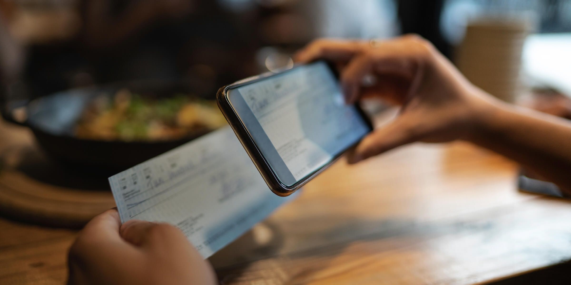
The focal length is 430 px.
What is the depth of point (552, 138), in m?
0.39
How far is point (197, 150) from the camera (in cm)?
33.4
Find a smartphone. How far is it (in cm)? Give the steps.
Position in the image: (293, 122)
Endpoints: (221, 110), (369, 131)
Size in the image = sqrt((369 - 221)^2 + (131 - 110)^2) = 149 px
Real size: about 11.2 cm
Depth = focal length * real size / size in the image = 430 * 11.2 / 149 = 32.3 cm
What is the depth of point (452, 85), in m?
0.41
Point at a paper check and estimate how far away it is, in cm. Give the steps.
Position in the image: (198, 191)
Endpoints: (110, 186), (289, 197)
Size in the image = sqrt((289 - 110)^2 + (197 - 186)^2) = 179 px
Real size: about 13.4 cm
Depth = focal length * real size / size in the image = 430 * 13.4 / 179 = 32.2 cm
